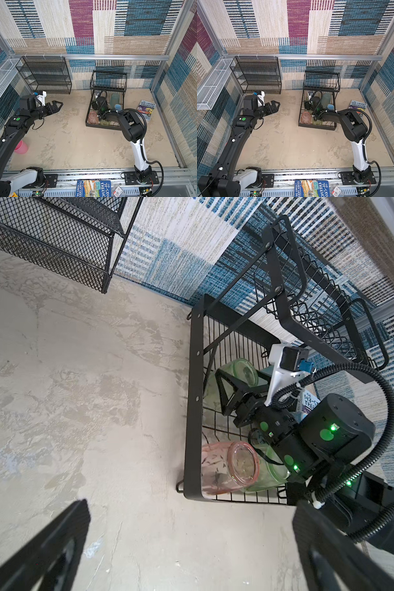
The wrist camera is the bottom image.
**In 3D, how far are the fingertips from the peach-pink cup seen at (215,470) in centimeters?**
25.7

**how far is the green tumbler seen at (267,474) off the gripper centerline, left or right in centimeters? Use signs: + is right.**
+12.4

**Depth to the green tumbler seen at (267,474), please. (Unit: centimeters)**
37.0

